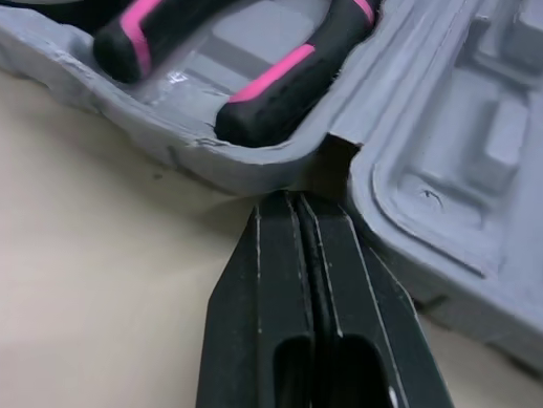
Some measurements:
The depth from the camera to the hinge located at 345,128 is 8.4 centimetres.
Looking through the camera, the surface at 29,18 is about 9.3 centimetres away.
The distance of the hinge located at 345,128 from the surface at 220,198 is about 3.2 centimetres.
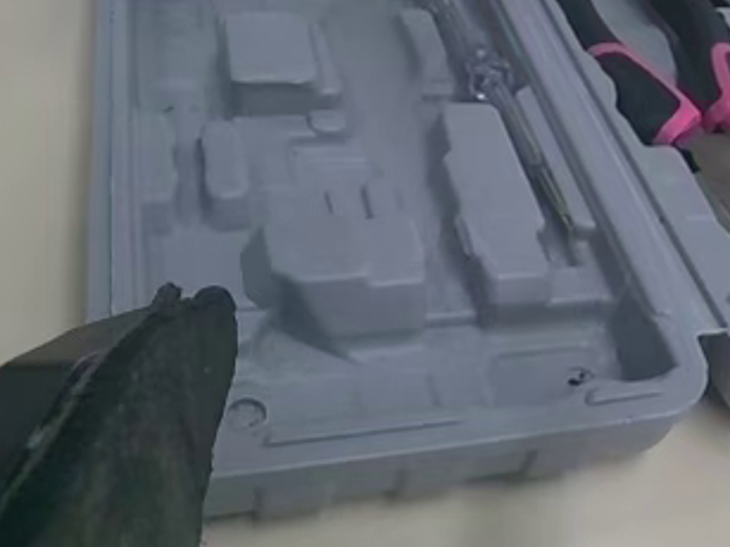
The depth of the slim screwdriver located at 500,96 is 25.4 centimetres.
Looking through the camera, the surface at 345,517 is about 17.7 centimetres away.
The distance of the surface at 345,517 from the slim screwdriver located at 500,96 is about 12.7 centimetres.
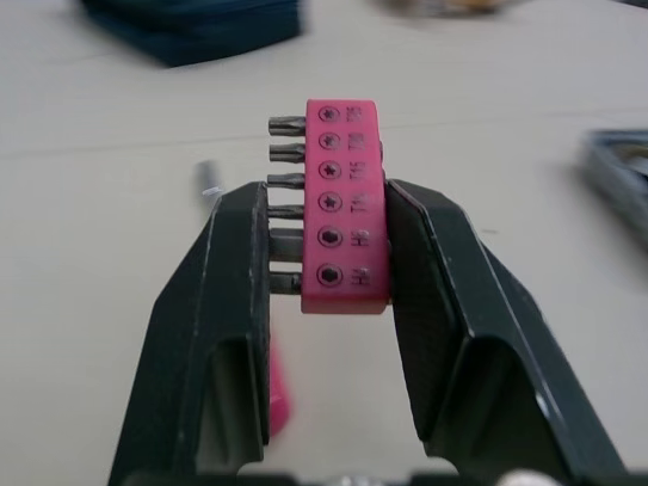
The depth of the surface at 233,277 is 6.4 centimetres.
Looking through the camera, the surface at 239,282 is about 6.3 centimetres away.
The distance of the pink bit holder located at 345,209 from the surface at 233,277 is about 3.1 centimetres.
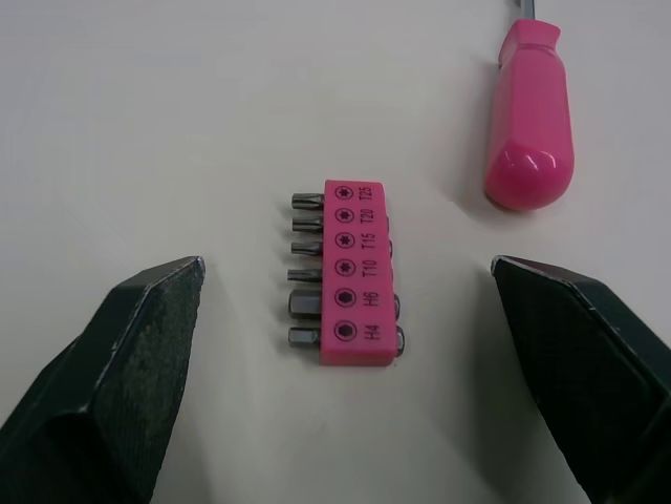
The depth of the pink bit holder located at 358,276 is 9.2 centimetres.
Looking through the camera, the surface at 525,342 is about 8.3 centimetres away.
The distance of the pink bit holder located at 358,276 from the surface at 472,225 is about 3.9 centimetres.
